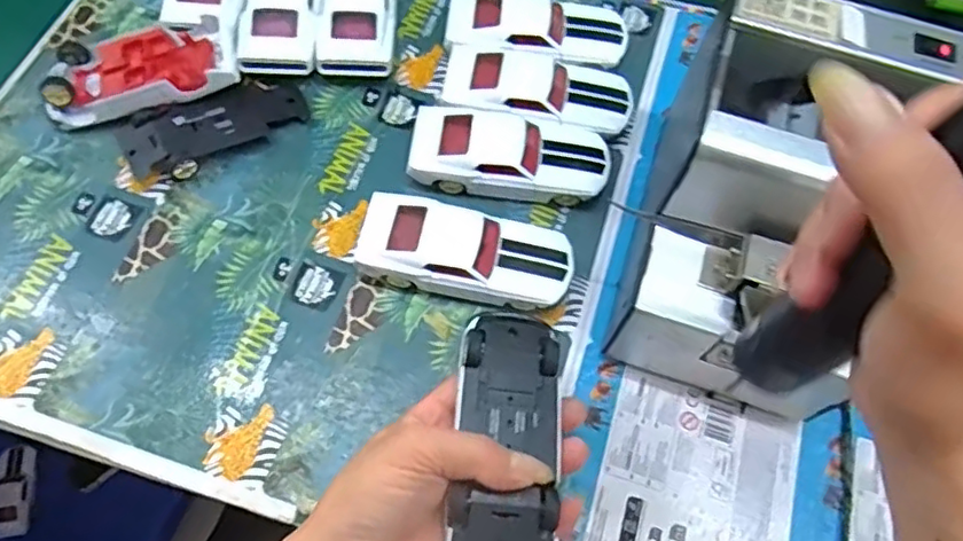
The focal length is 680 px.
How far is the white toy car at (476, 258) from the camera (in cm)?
41.6
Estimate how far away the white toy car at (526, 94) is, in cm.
47.1
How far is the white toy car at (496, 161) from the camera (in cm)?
44.9
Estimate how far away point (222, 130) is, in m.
0.447
